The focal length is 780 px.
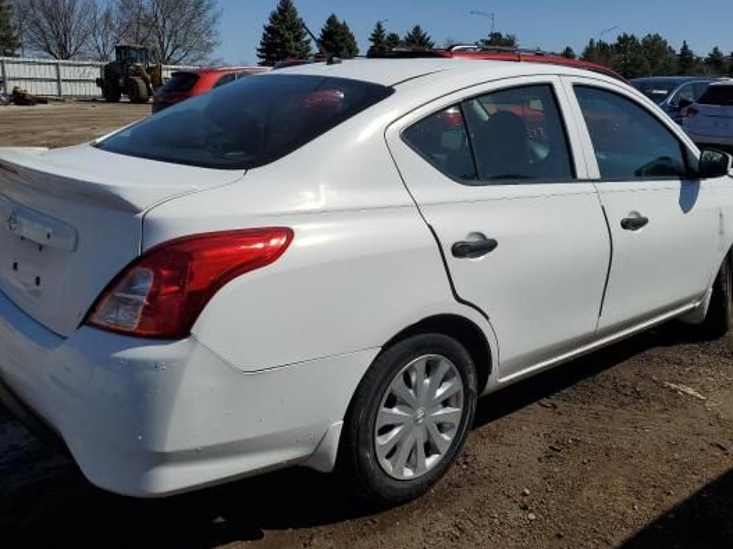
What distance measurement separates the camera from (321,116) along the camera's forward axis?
2861 millimetres

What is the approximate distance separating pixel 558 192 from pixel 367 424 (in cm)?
134

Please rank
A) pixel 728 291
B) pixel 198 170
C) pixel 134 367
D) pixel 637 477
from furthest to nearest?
pixel 728 291, pixel 637 477, pixel 198 170, pixel 134 367

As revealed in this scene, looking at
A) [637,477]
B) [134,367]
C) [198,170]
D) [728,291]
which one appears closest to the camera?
[134,367]

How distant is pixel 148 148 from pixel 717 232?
9.86ft

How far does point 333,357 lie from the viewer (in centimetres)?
248

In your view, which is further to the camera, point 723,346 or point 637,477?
point 723,346

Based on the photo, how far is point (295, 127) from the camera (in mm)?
2824

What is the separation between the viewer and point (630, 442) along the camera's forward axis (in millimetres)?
3497

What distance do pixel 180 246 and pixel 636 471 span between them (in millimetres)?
2142

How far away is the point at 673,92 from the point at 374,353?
43.9 ft

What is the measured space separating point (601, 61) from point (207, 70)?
41.2 metres

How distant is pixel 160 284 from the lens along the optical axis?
222 centimetres

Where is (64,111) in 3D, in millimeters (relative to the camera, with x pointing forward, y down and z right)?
(30091, -6261, -11610)

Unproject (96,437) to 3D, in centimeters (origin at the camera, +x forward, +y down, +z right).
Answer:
(227, 47, -78)

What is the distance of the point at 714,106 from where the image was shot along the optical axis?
12.2 metres

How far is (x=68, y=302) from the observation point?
2.41m

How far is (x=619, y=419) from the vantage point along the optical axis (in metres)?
3.72

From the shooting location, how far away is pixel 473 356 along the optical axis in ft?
10.2

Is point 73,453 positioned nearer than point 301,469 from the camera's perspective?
Yes

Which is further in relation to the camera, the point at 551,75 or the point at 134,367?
the point at 551,75

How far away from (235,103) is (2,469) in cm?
179

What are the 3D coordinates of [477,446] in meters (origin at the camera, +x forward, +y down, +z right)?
(3.45, 0.77, 0.49)
